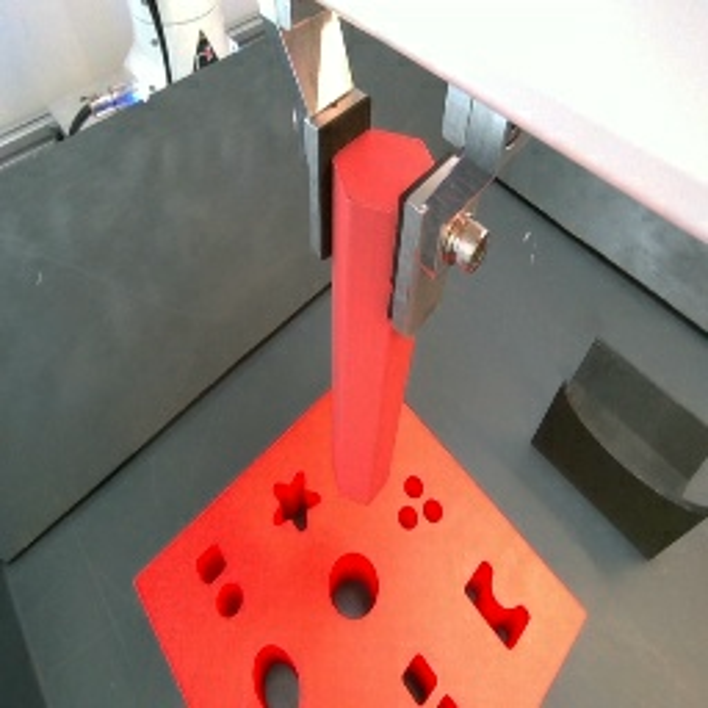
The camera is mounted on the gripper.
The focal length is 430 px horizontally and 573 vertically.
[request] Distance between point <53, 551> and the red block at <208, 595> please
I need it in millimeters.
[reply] 164 mm.
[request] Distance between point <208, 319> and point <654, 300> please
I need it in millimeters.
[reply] 507 mm.
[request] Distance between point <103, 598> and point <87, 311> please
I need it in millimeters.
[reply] 180 mm.
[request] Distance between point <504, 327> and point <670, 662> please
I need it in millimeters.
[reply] 263 mm.
